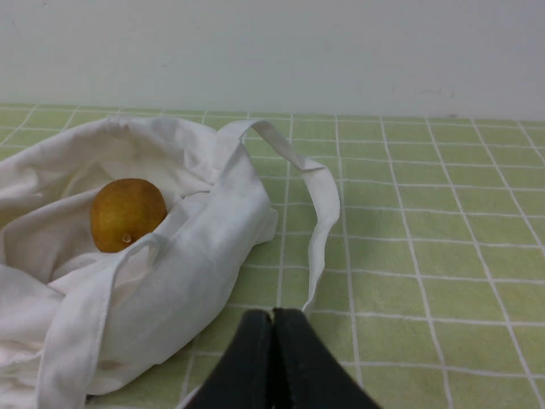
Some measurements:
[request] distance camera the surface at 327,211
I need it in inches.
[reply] about 15.2 inches
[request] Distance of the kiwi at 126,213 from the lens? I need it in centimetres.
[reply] about 32.5 centimetres
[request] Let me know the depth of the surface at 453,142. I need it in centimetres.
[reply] about 56.6 centimetres
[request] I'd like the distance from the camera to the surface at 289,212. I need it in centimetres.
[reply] about 44.4 centimetres
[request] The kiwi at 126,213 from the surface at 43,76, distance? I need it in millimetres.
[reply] about 347 millimetres
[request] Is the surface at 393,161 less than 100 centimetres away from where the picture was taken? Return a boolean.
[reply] true
